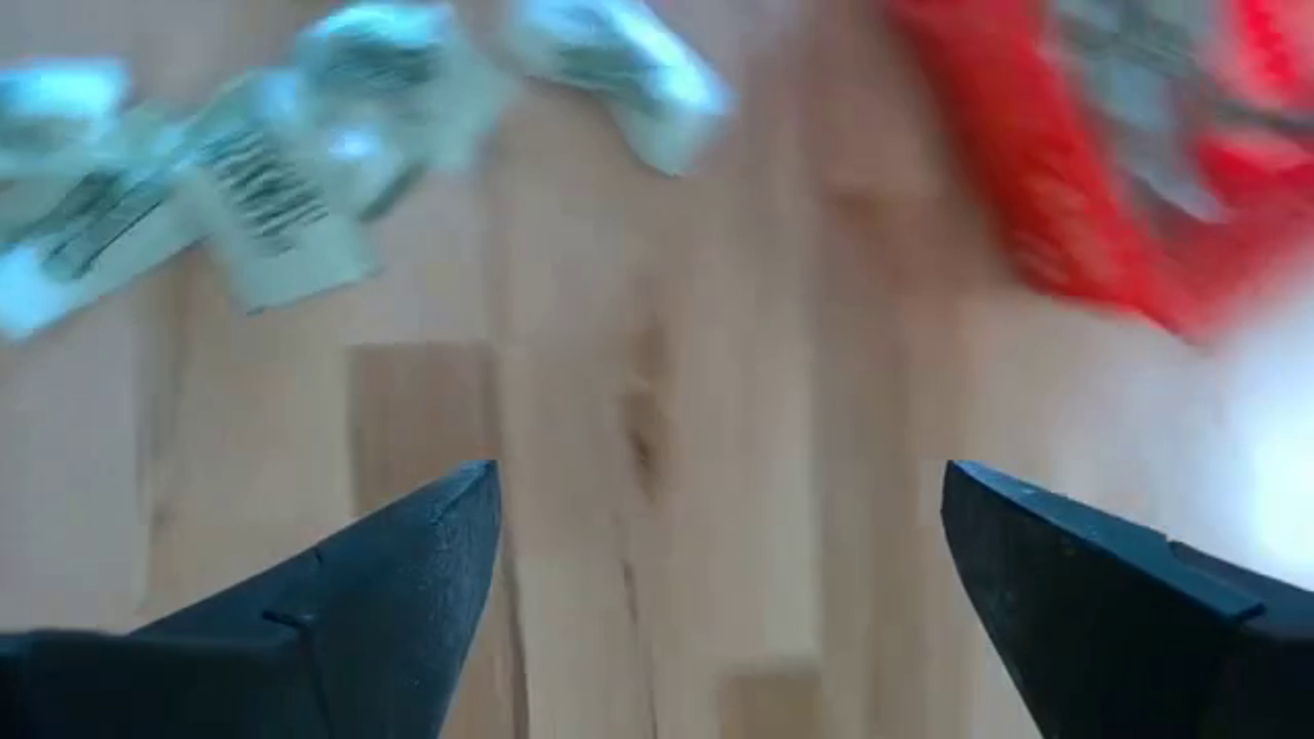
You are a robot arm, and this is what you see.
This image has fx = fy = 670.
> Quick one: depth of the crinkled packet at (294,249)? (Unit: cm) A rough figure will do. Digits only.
17
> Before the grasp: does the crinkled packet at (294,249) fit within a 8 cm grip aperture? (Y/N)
Y
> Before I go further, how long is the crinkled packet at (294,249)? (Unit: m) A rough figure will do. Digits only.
0.06
